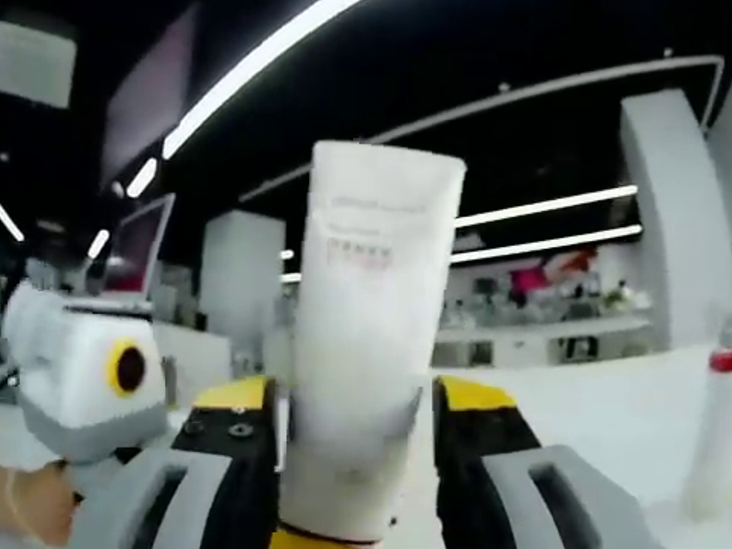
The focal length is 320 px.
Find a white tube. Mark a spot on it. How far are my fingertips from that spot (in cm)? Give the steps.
Where the fingertips would meet: at (383, 371), depth ≈ 12.8 cm
White tube: at (384, 202), depth ≈ 8.9 cm
Ahead = object depth − fingertip depth = 8.9 − 12.8 = -3.9 cm
Right of the fingertips ≈ -0.4 cm
Down from the fingertips ≈ -6.6 cm
Straight-line distance = √(ahead² + right² + down²) = √((-3.9)² + (-0.4)² + (-6.6)²) = 7.7 cm
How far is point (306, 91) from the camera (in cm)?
271.0
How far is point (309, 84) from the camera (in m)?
2.61
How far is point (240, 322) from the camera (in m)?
4.22
